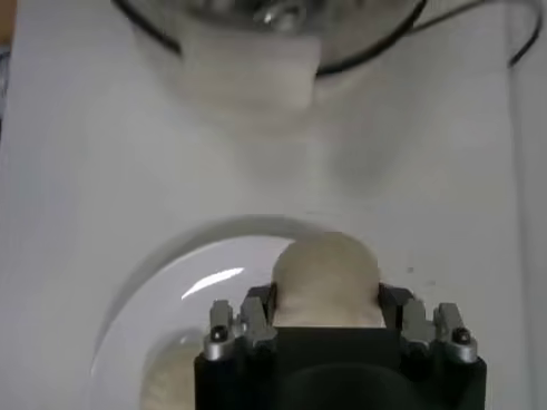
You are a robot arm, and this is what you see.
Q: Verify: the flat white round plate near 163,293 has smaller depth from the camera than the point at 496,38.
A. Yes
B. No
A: A
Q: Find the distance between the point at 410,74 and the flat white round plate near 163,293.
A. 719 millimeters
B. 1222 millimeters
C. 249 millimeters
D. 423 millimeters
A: D
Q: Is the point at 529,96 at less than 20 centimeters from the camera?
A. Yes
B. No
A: B
